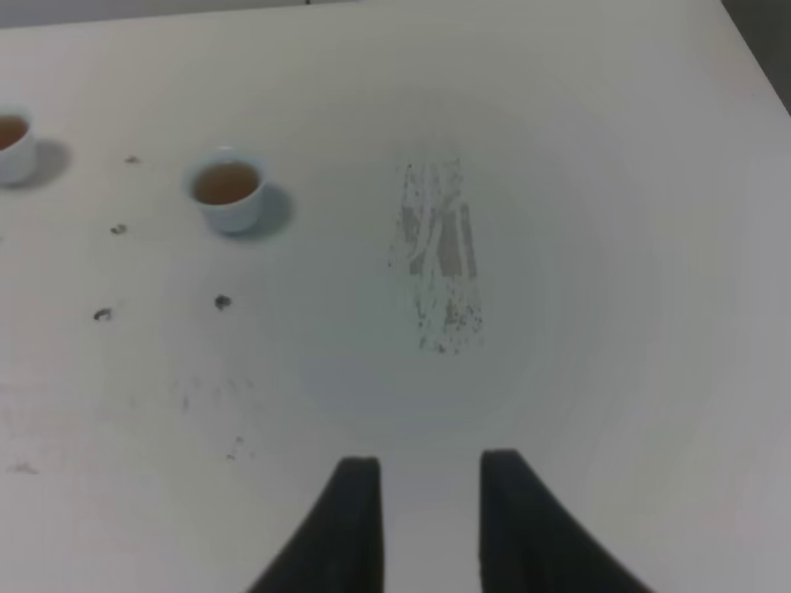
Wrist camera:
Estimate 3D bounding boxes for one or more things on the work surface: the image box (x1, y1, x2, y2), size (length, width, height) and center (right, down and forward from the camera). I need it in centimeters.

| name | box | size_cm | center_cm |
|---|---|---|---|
| small white cup | [183, 147, 268, 233] | [5.2, 4.5, 3.5] | [-11.0, -6.3, 50.0] |

